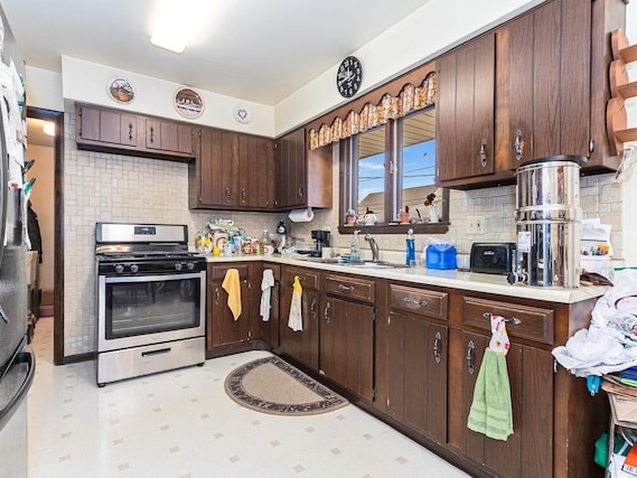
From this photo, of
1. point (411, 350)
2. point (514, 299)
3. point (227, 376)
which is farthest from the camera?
point (227, 376)

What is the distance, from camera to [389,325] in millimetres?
2125

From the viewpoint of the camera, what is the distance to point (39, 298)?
4848 millimetres

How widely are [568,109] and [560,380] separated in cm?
119

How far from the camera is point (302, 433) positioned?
209 cm

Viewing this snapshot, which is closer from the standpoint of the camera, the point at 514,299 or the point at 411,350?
the point at 514,299

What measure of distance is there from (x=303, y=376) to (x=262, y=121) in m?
2.73

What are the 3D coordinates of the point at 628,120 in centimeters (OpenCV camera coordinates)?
(148, -57, 176)

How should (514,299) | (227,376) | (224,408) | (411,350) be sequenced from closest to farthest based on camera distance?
(514,299) < (411,350) < (224,408) < (227,376)

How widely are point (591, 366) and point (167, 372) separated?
290cm

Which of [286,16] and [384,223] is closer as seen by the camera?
[286,16]

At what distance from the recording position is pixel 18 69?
1397 mm

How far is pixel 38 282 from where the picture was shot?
487 centimetres

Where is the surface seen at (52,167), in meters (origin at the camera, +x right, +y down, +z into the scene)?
(-3.94, -1.06, 5.20)

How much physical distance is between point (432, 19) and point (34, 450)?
335cm

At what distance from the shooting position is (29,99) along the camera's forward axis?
10.1ft

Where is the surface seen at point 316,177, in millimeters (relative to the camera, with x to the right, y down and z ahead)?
(-27, -617, 3596)

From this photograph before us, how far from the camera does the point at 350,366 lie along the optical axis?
2417mm

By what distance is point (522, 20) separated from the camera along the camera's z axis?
1.84m

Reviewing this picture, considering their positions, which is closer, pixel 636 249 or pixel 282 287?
pixel 636 249

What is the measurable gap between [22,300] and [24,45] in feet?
8.19

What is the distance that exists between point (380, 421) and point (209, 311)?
1770 mm

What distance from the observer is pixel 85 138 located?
3041mm
